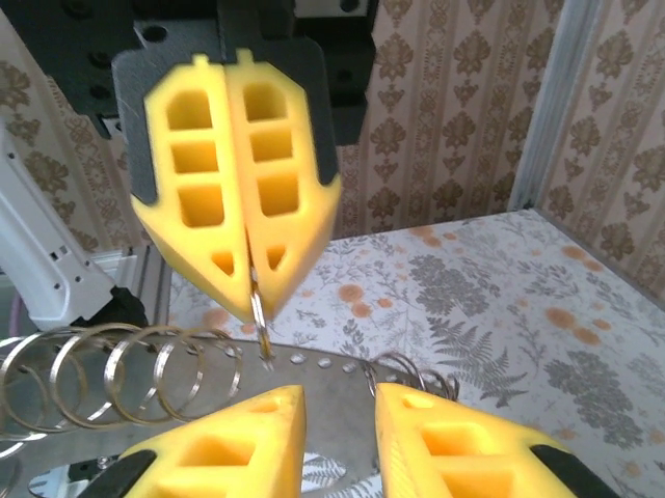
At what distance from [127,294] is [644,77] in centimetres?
77.6

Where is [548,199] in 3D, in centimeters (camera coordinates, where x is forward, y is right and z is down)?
(84.6, 44.6, -10.3)

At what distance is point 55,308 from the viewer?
1.196ft

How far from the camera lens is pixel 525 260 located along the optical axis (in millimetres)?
689

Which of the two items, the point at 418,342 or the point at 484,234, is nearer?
the point at 418,342

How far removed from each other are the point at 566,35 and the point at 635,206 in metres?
0.315

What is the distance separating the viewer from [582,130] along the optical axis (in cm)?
73.3

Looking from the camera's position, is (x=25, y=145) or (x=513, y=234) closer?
(x=25, y=145)

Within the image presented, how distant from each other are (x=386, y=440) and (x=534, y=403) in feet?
1.555

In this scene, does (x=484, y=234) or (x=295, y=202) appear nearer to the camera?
(x=295, y=202)

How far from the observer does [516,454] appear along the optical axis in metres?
0.061

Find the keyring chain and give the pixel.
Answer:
[114, 368]

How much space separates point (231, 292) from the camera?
0.317 ft

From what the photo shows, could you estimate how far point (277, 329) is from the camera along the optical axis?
570 millimetres

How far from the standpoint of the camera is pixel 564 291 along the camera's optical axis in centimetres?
62.7

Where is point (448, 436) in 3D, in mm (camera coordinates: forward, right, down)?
(71, 20, 33)

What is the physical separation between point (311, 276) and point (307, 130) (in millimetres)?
566

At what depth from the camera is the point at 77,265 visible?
0.376 metres
